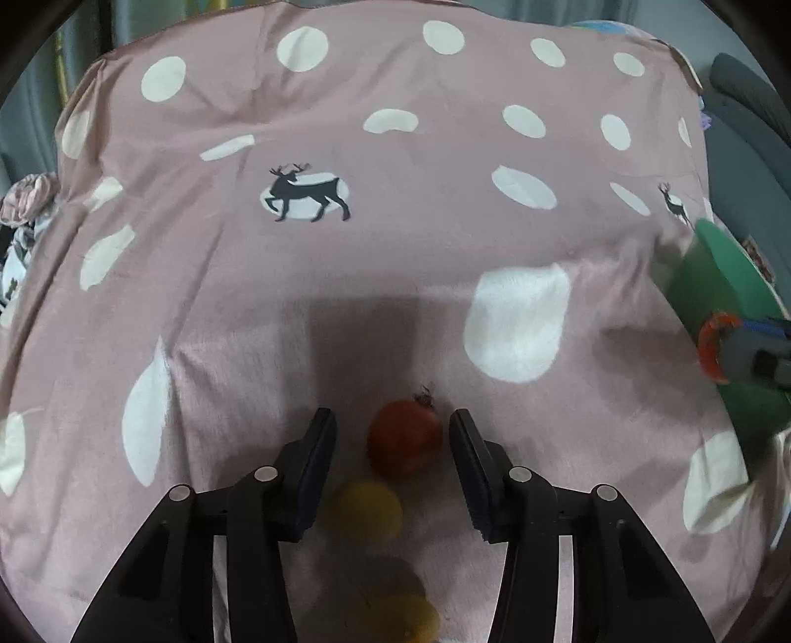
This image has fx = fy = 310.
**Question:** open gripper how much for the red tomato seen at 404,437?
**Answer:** ~2.9 centimetres.

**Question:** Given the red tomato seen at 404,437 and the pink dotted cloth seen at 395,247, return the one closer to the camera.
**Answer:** The red tomato.

